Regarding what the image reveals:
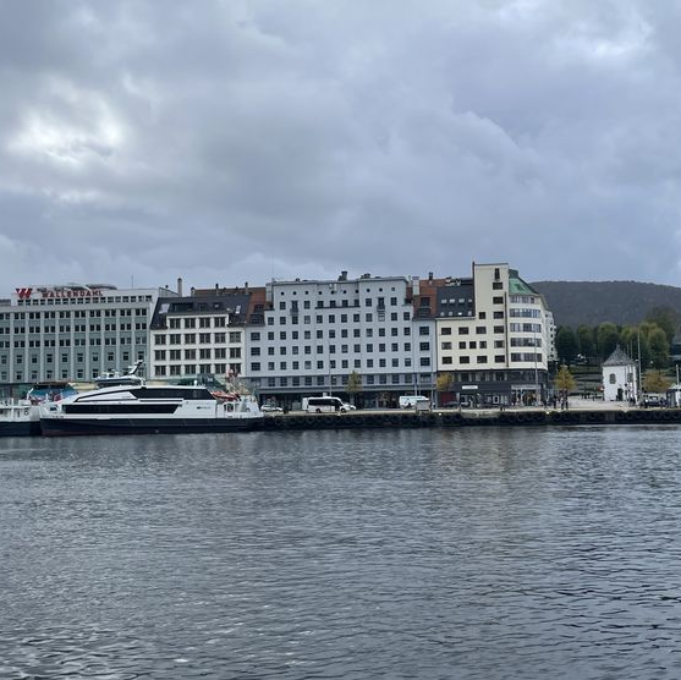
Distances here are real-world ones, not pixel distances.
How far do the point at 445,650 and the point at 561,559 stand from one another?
1113cm

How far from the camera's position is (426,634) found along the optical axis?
2331cm

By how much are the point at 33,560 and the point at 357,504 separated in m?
17.8

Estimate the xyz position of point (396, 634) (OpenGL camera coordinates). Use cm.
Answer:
(133, -697, -2335)

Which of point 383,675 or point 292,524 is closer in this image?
point 383,675

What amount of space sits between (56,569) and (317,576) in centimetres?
881

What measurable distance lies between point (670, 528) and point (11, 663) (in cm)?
2623

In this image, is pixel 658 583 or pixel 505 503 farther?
pixel 505 503

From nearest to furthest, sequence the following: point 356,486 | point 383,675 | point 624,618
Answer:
1. point 383,675
2. point 624,618
3. point 356,486

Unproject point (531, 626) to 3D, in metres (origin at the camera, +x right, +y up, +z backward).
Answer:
(4.61, -6.93, -23.78)

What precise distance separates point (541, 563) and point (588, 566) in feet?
4.95

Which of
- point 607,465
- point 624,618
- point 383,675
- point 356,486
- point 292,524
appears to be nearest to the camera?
point 383,675

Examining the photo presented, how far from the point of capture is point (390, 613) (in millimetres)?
25271

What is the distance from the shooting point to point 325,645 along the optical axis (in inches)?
887

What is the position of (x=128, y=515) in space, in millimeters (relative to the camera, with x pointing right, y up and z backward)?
(-9669, -8029, -45032)

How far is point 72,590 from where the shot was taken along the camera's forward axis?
2879 cm

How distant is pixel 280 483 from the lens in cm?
5864

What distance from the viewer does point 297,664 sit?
832 inches

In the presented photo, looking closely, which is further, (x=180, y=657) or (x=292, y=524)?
(x=292, y=524)

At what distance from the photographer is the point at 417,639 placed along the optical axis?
22.9m

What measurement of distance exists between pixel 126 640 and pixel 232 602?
4.03m

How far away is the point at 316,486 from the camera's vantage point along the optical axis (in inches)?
2238

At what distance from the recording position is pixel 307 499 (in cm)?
4979
